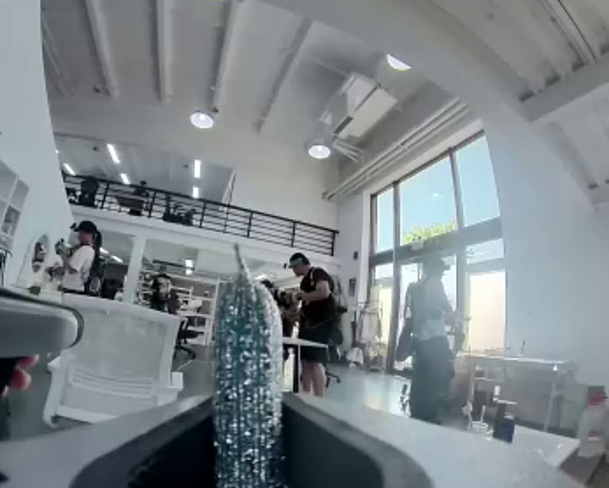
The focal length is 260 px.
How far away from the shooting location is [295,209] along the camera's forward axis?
7.072 meters

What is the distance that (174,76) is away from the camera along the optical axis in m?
5.073

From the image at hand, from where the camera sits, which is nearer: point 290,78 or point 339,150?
point 290,78

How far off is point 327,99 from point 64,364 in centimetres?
646.7

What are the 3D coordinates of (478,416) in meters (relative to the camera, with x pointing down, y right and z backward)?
(2.001, 2.176, -2.596)

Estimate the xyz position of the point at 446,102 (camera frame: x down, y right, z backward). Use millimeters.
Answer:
(-2338, 2418, -4001)

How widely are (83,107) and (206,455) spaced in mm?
7859

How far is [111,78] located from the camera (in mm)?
4420

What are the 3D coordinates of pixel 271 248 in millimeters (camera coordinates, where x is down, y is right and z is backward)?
(105, -830, -6567)

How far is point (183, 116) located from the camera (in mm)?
5796

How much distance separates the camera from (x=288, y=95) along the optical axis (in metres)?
5.637

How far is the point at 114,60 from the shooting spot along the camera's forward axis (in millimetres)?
4233

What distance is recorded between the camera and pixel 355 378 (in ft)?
14.289

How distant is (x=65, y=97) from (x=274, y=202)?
615.0cm

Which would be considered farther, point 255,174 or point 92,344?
point 255,174

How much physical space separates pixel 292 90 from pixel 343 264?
171.18 inches

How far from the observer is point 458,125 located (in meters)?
4.251

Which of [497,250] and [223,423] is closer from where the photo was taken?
[223,423]

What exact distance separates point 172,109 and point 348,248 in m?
5.682

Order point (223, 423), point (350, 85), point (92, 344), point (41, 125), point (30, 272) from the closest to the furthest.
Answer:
point (223, 423)
point (92, 344)
point (41, 125)
point (30, 272)
point (350, 85)

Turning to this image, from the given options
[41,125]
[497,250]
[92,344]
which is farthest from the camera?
[497,250]

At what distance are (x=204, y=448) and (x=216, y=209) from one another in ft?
21.819

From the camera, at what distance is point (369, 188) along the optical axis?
654.6 centimetres
